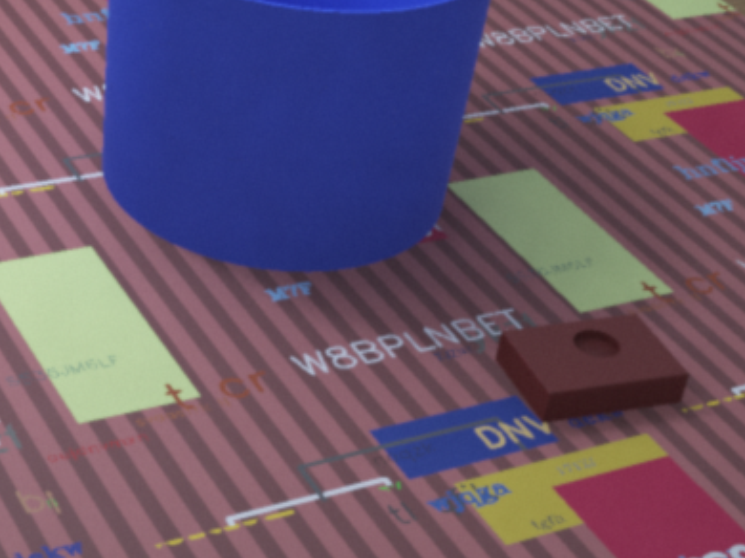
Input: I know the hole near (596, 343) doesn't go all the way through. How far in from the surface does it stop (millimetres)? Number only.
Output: 5
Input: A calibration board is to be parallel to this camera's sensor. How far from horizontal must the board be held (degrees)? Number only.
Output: 57
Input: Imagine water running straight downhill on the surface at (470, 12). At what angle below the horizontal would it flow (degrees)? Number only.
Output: 88
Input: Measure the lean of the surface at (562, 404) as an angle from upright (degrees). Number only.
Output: 0
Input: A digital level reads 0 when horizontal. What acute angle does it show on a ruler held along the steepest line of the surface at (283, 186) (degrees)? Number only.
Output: 88
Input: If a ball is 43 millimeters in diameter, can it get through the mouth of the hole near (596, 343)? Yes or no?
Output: No
